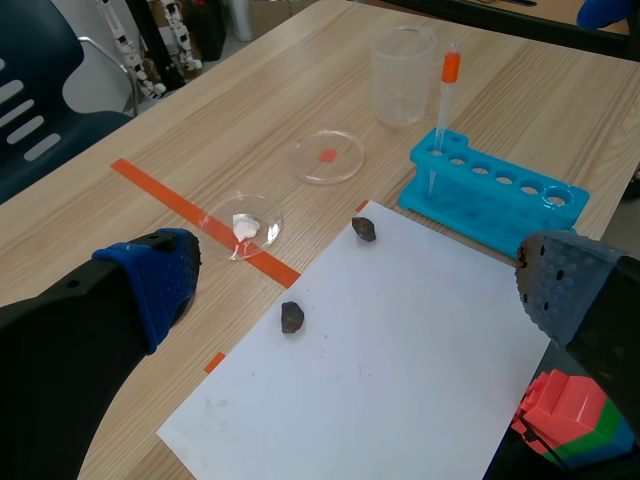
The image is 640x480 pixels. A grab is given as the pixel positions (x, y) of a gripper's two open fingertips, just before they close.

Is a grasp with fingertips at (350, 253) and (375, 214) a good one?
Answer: Yes

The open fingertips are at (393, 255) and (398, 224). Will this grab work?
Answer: No

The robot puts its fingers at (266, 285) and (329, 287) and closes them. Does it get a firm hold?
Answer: No

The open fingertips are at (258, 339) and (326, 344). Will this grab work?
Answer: No

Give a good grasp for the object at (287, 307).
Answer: [[271, 320], [316, 319]]

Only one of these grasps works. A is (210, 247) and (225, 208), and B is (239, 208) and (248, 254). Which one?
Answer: B

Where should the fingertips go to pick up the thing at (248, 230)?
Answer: [[225, 237], [269, 221]]

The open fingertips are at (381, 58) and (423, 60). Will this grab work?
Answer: No

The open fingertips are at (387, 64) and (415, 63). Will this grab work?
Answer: No

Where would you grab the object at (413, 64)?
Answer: [[364, 65], [440, 64]]

